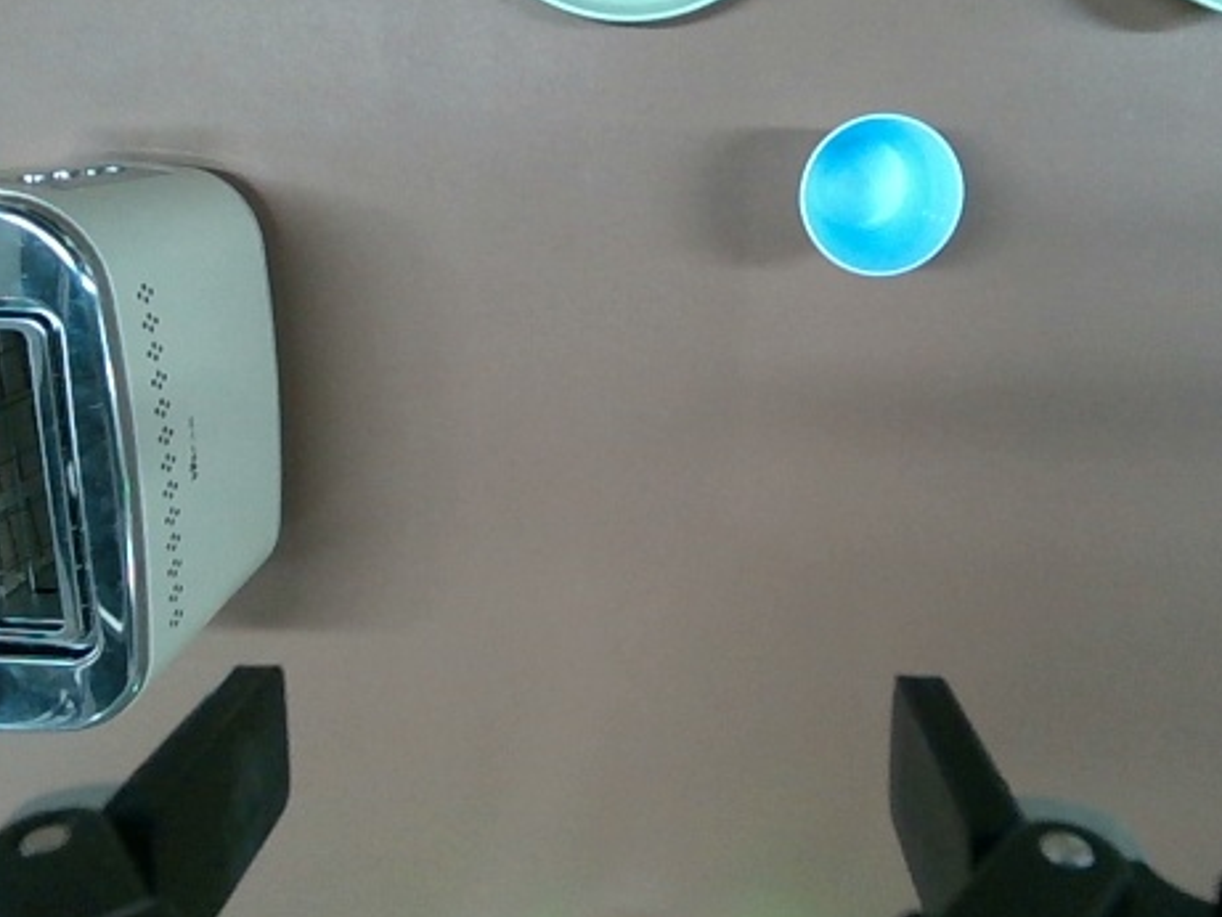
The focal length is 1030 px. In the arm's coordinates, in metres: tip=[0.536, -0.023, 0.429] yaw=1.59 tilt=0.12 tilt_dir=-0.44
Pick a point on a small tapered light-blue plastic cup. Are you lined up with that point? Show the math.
Small tapered light-blue plastic cup: at (878, 184)
Where the gripper would land: (676, 304)
Offset right in the image: about 0.112 m
Offset up in the image: about 0.067 m
Image right, in the arm's axes = (cos(yaw), sin(yaw)) = (cos(1.59), sin(1.59)) = (-0.019, 1.000)
Image up, in the arm's axes = (-sin(yaw), cos(yaw)) = (-1.000, -0.019)
Move = offset right * image right + offset up * image up = 0.112 * (-0.019, 1.000) + 0.067 * (-1.000, -0.019) = (-0.069, 0.111) m
Target = tip + move = (0.536, -0.023) + (-0.069, 0.111) = (0.467, 0.088) m
Length of the move = sqrt((-0.069)^2 + 0.111^2) = 0.131 m
Lined up (within 0.02 m)? 0.131 >= 0.02, so no
